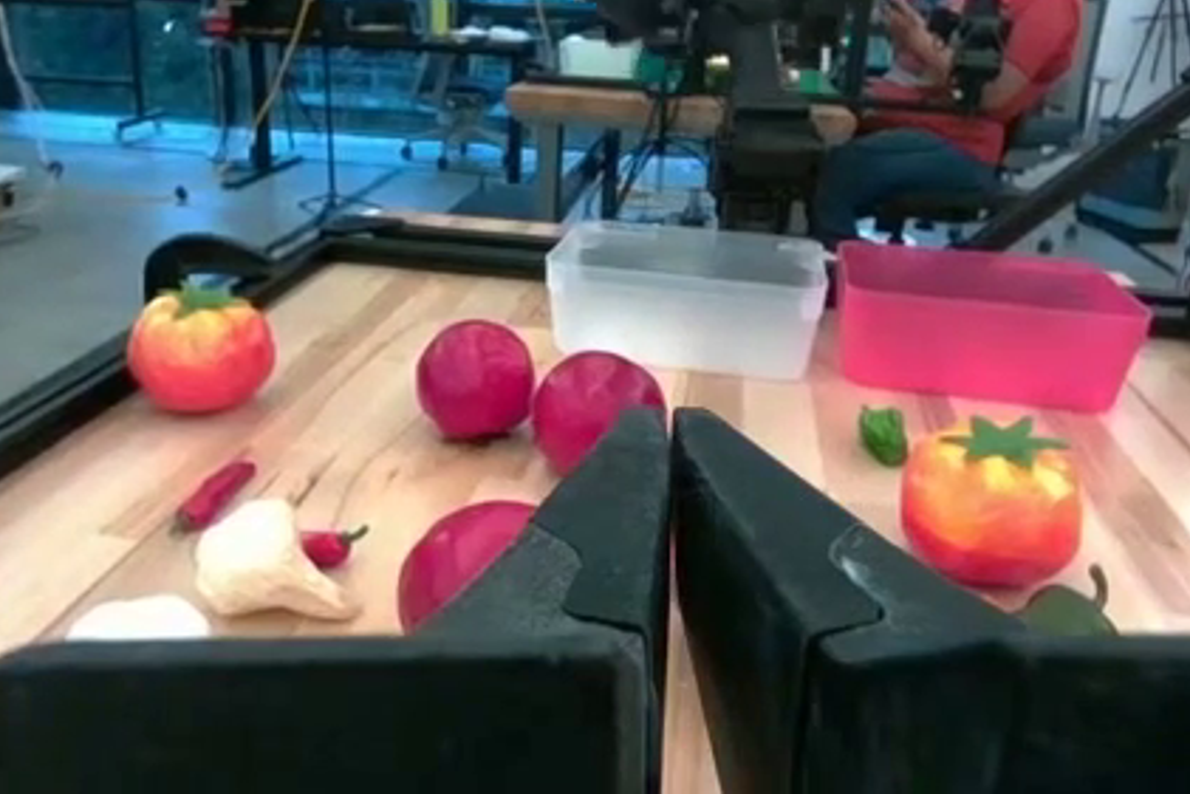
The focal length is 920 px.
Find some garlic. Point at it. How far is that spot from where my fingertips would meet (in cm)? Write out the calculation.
Where the fingertips would meet: at (668, 455), depth ≈ 11.0 cm
Garlic: at (255, 572), depth ≈ 35.1 cm
Ahead = object depth - fingertip depth = 35.1 - 11.0 = 24.1 cm
Right of the fingertips ≈ -13.6 cm
Down from the fingertips ≈ 8.7 cm
Straight-line distance = √(ahead² + right² + down²) = √(24.1² + (-13.6)² + 8.7²) = 29.0 cm
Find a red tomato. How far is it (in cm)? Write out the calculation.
Position in the image: (199, 343)
Edge pixels: (128, 348), (272, 348)
Size in the image = 272 - 128 = 144 px
Physical size ≈ 7.6 cm
Depth = focal length × physical size / size in the image = 920 × 7.6 / 144 = 48.6 cm
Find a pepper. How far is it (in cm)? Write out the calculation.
Position in the image: (230, 478)
Edge pixels: (177, 533), (249, 461)
Size in the image = √((249 - 177)² + (533 - 461)²) = 102 px
Physical size ≈ 5.1 cm
Depth = focal length × physical size / size in the image = 920 × 5.1 / 102 = 46.0 cm
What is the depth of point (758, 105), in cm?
71.0
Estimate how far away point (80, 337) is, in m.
2.76
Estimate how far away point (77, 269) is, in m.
3.31
